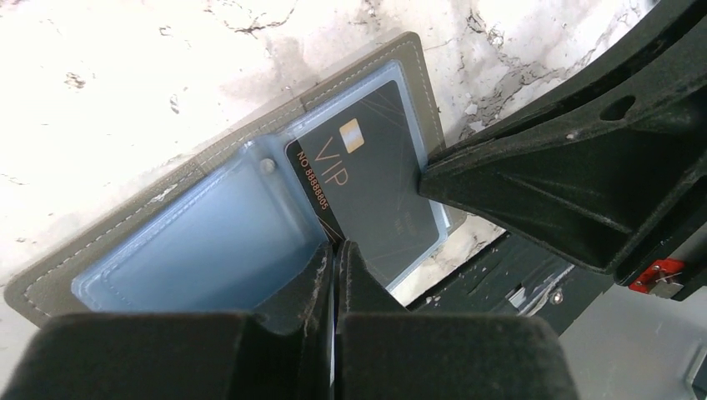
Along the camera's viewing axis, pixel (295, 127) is 5.1 inches out.
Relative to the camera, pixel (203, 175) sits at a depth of 4.9 inches.
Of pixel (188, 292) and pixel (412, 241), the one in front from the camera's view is pixel (188, 292).
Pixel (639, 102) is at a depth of 3.9 inches.
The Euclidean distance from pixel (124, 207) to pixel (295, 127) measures 2.4 inches.
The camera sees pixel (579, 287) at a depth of 11.6 inches.
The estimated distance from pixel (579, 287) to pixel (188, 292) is 11.6 inches.
